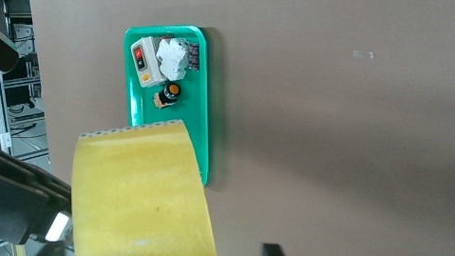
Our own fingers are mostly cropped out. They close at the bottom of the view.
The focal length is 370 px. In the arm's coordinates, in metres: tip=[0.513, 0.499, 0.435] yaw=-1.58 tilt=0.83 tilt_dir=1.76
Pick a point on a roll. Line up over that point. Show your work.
Roll: pixel (142, 224)
Where the gripper would land: (166, 254)
Gap right in the picture ≈ 0.003 m
Gap up in the picture ≈ 0.022 m
Picture right, in the arm's axes = (cos(yaw), sin(yaw)) = (cos(-1.58), sin(-1.58)) = (-0.009, -1.000)
Picture up, in the arm's axes = (-sin(yaw), cos(yaw)) = (1.000, -0.009)
Move = gap right × picture right + gap up × picture up = 0.003 × (-0.009, -1.000) + 0.022 × (1.000, -0.009) = (0.022, -0.003) m
Target = tip + move = (0.513, 0.499) + (0.022, -0.003) = (0.535, 0.496) m
Length of the move = √(0.022² + (-0.003)²) = 0.022 m
Lined up before moving (within 0.02 m)? 0.022 ≥ 0.02, so no
